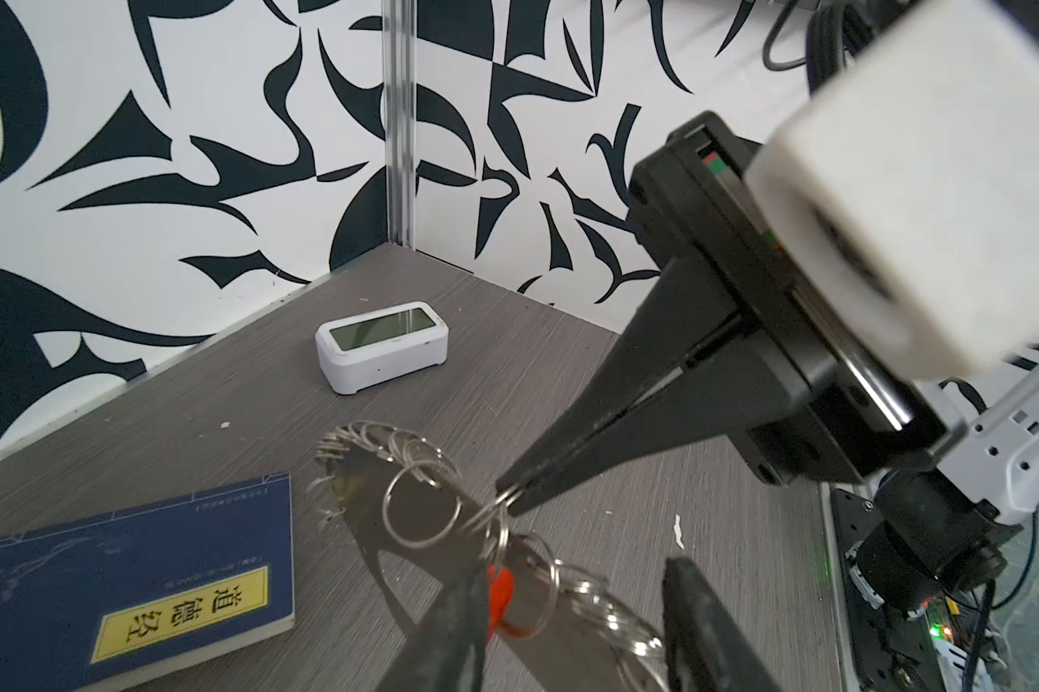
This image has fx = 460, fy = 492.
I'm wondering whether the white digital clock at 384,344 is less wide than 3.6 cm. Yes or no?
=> no
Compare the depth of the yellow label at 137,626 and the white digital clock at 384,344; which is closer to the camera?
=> Pretty sure it's the yellow label.
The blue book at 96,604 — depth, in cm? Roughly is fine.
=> Somewhere near 31 cm.
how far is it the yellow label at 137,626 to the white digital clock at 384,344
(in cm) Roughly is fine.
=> Approximately 28 cm.
